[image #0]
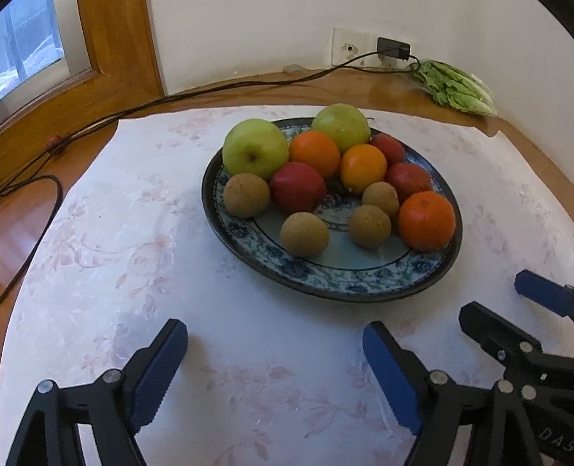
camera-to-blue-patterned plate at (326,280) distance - 126 millimeters
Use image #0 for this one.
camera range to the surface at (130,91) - 302 millimeters
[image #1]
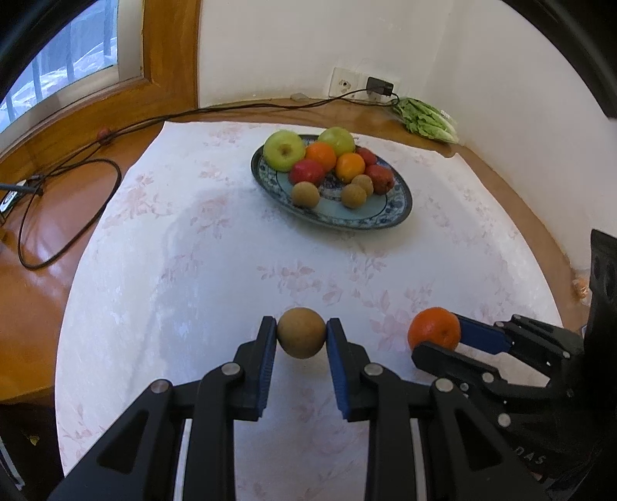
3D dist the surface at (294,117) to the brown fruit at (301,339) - 414 millimeters
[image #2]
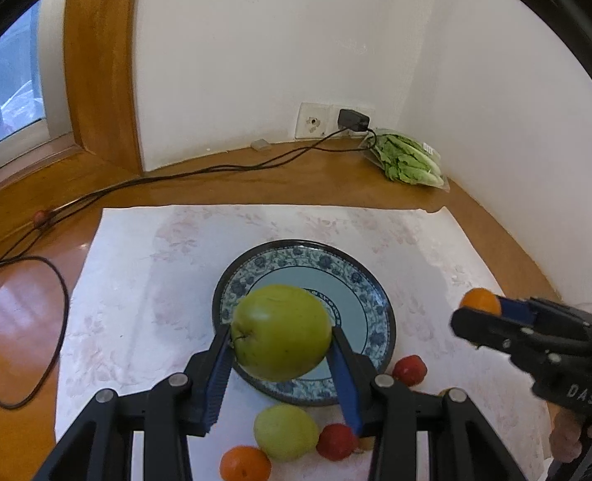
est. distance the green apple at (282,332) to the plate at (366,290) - 191 millimeters
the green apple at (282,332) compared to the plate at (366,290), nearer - the green apple
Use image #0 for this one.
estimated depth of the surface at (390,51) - 419 millimeters
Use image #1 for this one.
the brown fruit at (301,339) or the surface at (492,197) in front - the brown fruit at (301,339)
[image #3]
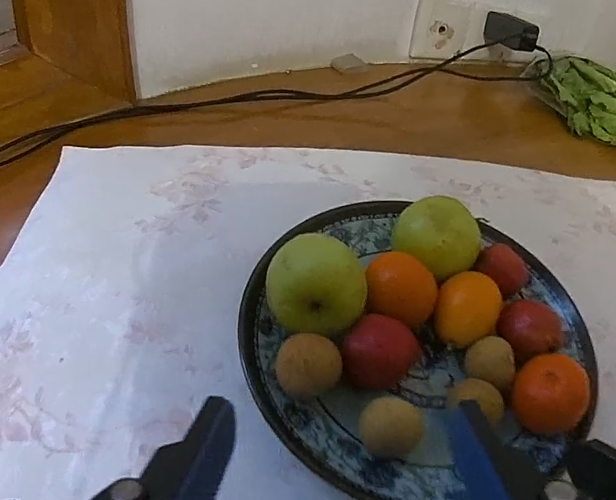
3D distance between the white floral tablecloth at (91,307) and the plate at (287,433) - 124 millimeters
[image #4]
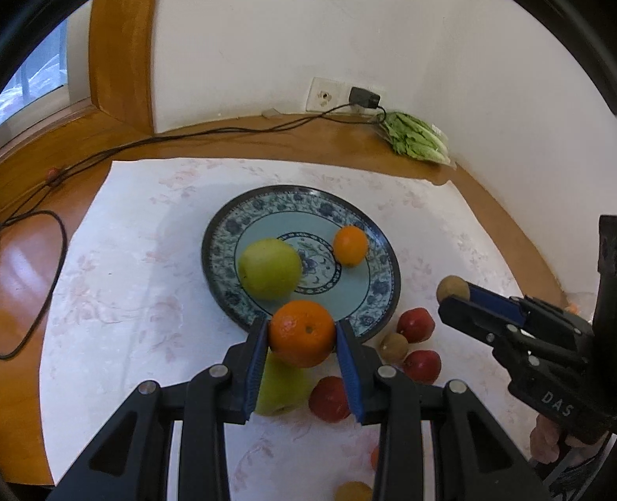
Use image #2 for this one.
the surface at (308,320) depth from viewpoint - 95 millimeters
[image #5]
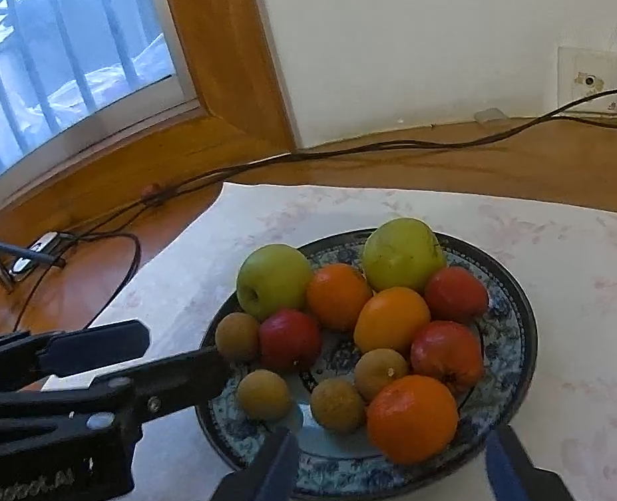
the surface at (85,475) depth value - 75 millimeters
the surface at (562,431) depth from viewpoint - 138 millimeters
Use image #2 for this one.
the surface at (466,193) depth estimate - 623 millimeters
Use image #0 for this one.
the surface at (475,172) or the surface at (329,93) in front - the surface at (475,172)
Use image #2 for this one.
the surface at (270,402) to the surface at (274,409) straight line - 32 millimeters
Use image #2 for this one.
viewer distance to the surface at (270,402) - 171 millimeters
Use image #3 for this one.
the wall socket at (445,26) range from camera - 484 millimeters
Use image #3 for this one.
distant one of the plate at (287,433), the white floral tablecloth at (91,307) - the white floral tablecloth
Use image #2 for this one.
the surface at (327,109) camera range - 534 millimeters
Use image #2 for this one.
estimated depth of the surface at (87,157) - 269 millimeters
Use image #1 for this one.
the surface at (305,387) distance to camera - 128 millimeters
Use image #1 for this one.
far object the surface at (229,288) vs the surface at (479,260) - the surface at (479,260)
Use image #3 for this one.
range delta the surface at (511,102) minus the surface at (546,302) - 248 millimeters
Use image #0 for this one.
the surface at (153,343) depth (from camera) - 83 millimeters
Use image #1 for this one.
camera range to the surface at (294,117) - 384 millimeters
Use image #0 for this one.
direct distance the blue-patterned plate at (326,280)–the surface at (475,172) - 230 millimeters
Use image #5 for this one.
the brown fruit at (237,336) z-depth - 203 millimeters
